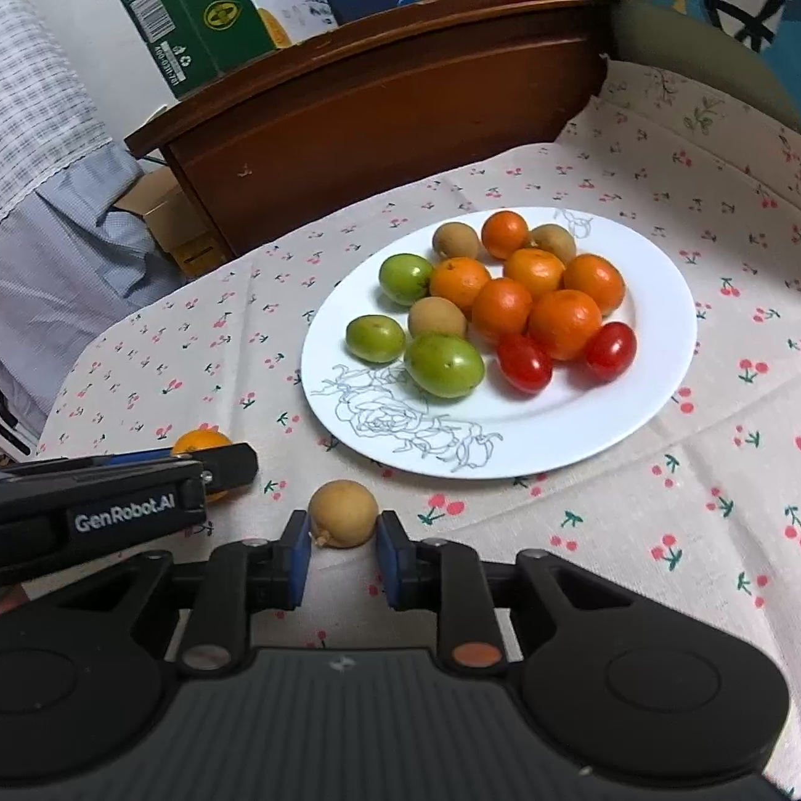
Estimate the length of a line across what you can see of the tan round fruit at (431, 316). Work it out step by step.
Real span ≈ 2.7 cm
Edges: (408, 316), (465, 317)
Span in the image = √((465 − 408)² + (317 − 316)²) = 57 px
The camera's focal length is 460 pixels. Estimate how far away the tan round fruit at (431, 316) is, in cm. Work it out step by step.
Distance = focal length × real span / span in the image = 460 × 2.7 / 57 = 21.8 cm
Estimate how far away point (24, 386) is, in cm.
59.9
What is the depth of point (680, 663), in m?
0.045
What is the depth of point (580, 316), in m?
0.169
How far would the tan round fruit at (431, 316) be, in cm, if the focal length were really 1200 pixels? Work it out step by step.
Distance = focal length × real span / span in the image = 1200 × 2.7 / 57 = 56.8 cm
